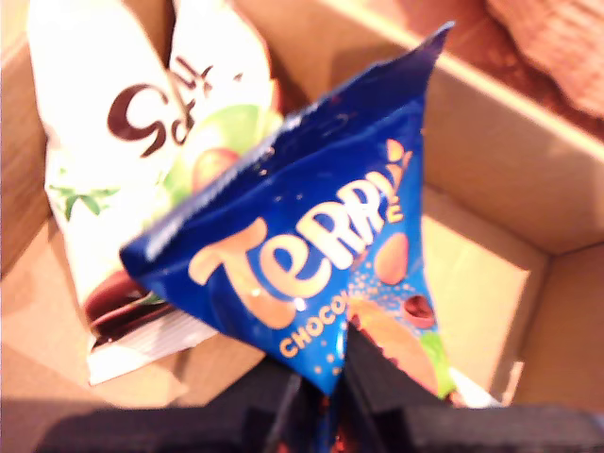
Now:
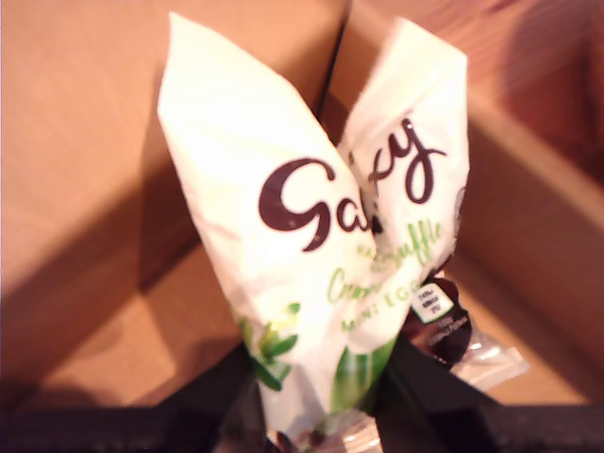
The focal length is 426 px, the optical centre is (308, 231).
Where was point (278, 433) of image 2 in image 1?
moved
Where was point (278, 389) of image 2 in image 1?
moved
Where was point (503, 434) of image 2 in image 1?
on the gripper
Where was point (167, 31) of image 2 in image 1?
out of view
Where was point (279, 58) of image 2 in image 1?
out of view
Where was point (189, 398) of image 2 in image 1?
on the gripper
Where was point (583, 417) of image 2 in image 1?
on the gripper
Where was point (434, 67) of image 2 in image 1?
out of view
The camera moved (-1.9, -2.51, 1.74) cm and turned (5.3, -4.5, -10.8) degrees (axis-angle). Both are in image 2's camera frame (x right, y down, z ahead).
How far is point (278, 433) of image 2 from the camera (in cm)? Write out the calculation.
In image 1: it moved, so can't triangulate
Depth ≈ 9.1 cm
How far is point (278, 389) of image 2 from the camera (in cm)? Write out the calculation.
In image 1: it moved, so can't triangulate
Depth ≈ 8.9 cm
